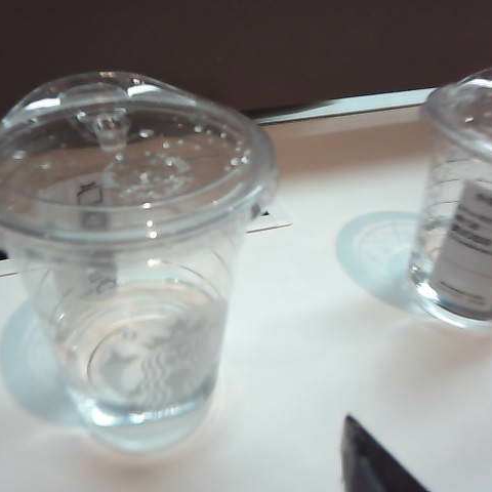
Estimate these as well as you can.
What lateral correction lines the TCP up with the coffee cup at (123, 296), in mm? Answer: left by 40
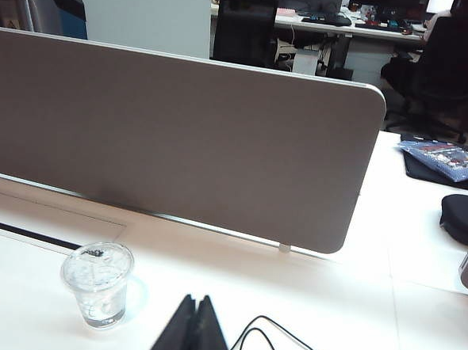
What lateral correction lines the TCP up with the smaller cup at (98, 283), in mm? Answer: left by 176
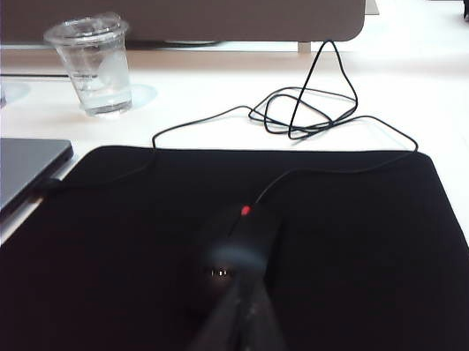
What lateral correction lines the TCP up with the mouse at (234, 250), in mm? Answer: left by 29
